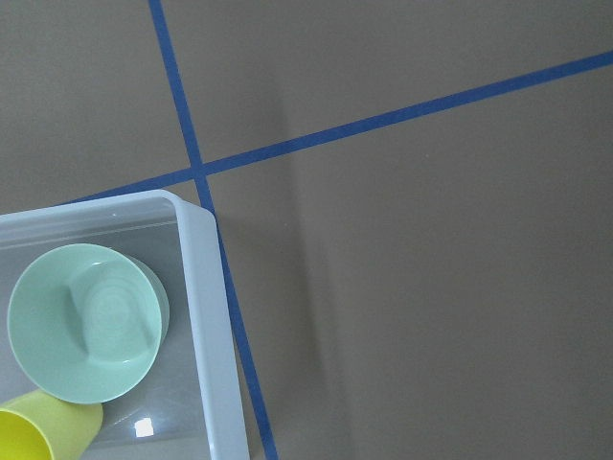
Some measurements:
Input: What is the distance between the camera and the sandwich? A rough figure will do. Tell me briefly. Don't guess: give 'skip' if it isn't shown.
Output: skip
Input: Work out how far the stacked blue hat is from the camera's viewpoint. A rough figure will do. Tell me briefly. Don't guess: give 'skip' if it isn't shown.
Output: skip
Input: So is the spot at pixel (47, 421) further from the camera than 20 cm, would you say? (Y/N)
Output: Y
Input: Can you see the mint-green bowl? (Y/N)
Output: Y
